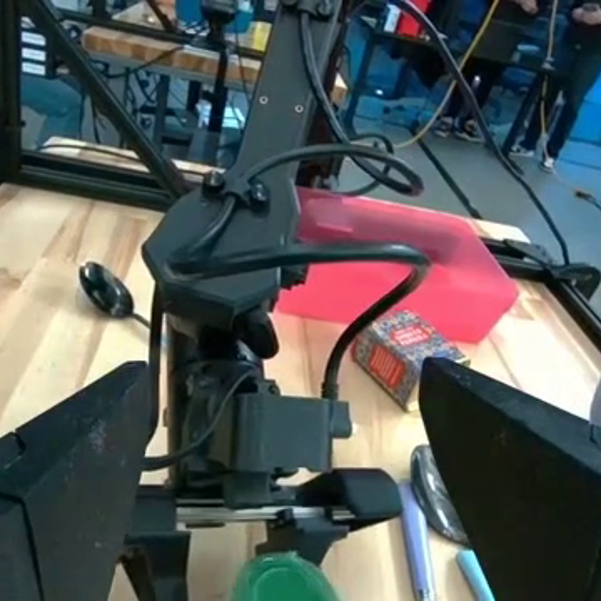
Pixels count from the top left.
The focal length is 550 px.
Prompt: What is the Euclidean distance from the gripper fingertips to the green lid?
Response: 13.6 centimetres

